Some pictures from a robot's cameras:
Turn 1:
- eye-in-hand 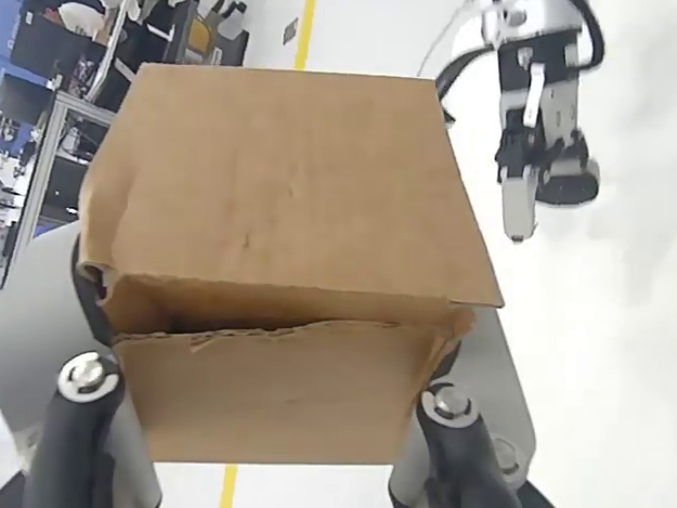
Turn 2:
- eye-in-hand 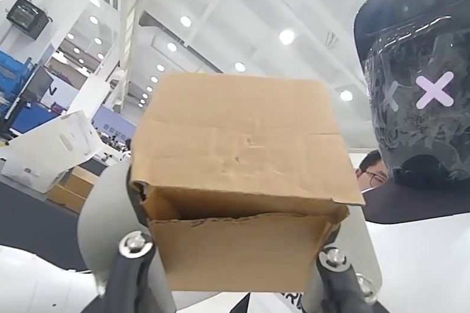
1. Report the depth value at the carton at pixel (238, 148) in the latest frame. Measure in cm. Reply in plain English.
In camera coordinates, the carton at pixel (238, 148) in the latest frame has a depth of 10.8 cm.
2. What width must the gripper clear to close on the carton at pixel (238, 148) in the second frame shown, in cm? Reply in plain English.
To fit around the carton at pixel (238, 148) in the second frame shown, the fingers should spread 7.9 cm.
